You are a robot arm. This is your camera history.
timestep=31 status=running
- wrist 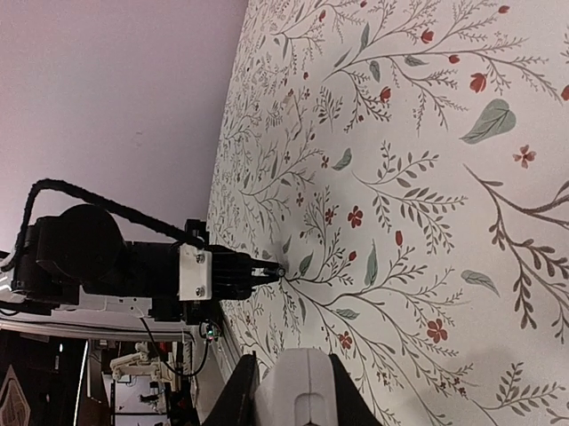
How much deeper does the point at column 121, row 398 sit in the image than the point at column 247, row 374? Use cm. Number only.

296.3

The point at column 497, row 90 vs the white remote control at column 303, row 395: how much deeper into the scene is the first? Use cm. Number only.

5.4

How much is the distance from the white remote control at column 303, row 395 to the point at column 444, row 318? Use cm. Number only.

11.2

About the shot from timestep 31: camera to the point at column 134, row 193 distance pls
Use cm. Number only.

71.9

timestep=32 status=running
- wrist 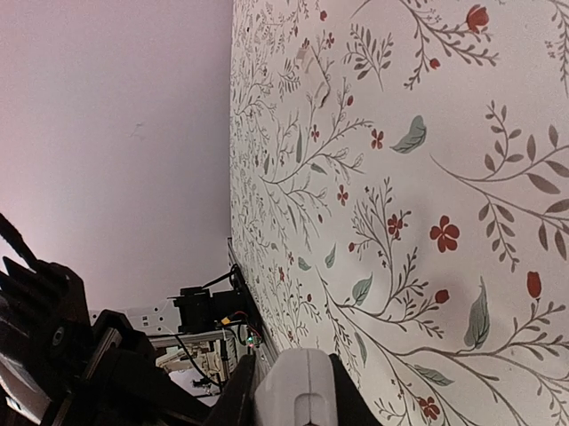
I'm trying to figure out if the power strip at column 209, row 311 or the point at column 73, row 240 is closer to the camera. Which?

power strip at column 209, row 311

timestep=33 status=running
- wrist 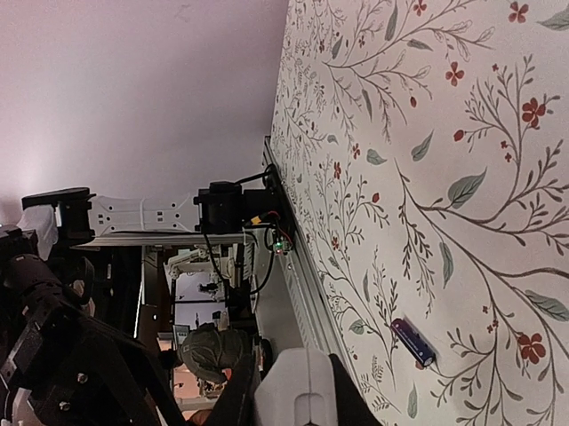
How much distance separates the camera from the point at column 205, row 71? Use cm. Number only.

57.8

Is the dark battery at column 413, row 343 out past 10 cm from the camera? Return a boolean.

True

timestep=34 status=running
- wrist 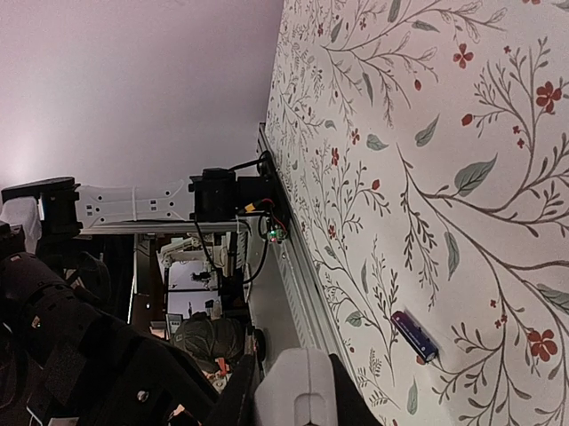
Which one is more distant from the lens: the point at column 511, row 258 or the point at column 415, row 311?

point at column 415, row 311

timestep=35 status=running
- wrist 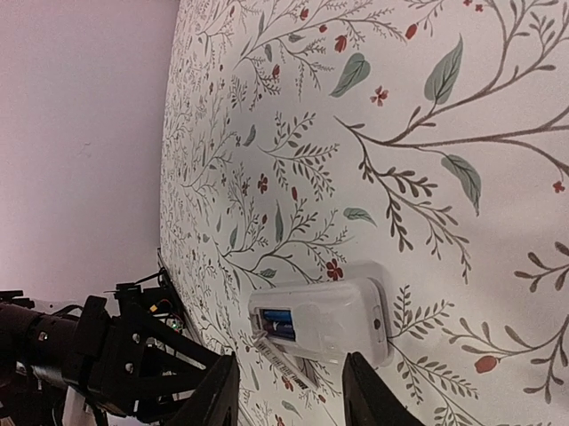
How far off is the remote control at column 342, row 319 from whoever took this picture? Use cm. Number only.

14.2

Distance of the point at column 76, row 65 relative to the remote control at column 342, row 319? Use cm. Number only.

83.3

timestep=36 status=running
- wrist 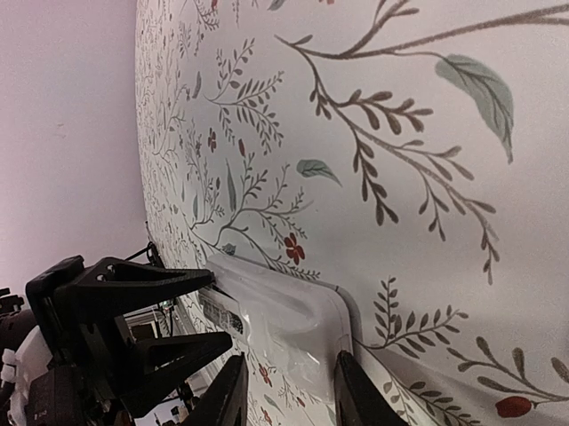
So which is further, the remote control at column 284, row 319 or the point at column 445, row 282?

remote control at column 284, row 319

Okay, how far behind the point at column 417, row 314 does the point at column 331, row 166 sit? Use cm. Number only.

2.2

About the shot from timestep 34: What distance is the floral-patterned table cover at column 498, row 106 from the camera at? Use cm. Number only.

11.4

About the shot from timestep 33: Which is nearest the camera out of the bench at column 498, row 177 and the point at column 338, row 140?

bench at column 498, row 177

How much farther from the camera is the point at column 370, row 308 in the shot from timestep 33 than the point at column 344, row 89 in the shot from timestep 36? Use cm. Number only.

15.8

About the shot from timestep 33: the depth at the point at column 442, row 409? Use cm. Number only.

14.6

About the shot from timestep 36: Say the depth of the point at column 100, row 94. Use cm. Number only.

60.5

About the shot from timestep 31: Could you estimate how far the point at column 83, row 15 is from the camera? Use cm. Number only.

52.8

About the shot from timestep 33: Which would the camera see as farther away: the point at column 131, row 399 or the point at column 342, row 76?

point at column 342, row 76

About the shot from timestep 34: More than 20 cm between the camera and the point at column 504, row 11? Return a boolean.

False

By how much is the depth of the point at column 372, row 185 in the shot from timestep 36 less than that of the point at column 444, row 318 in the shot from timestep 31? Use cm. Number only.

5.6

